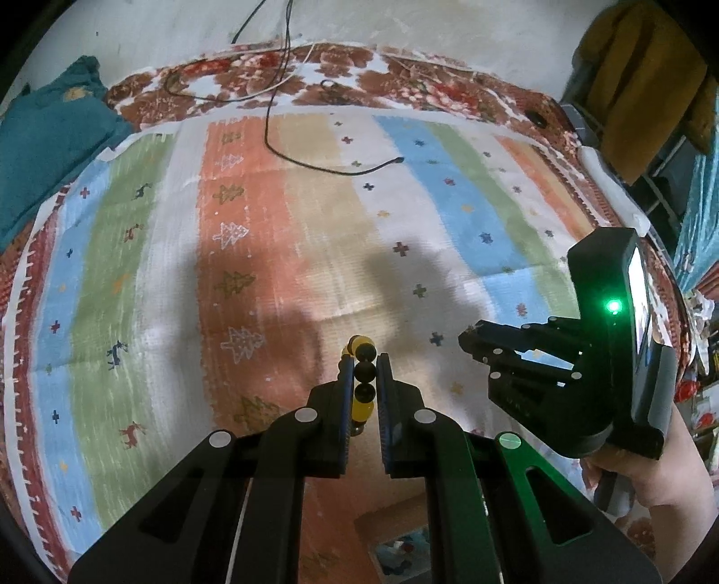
<question>Point 236,370 — depth?
A. 12.4 centimetres
B. 21.9 centimetres
C. 38.7 centimetres
D. 7.0 centimetres</question>
<answer>B</answer>
<question>Depth estimate for point 202,352, please.
A. 90.0 centimetres
B. 34.8 centimetres
C. 21.6 centimetres
D. 56.0 centimetres</question>
<answer>C</answer>
<question>Point 415,175 and point 319,64: which of them is farther from the lens?
A. point 319,64
B. point 415,175</question>
<answer>A</answer>
<question>What is the depth value of point 372,74?
A. 33.6 centimetres
B. 20.9 centimetres
C. 54.1 centimetres
D. 13.0 centimetres</question>
<answer>C</answer>
<question>Tell me which of point 503,445 and point 231,288 sits nearer to the lens.
A. point 231,288
B. point 503,445</question>
<answer>B</answer>
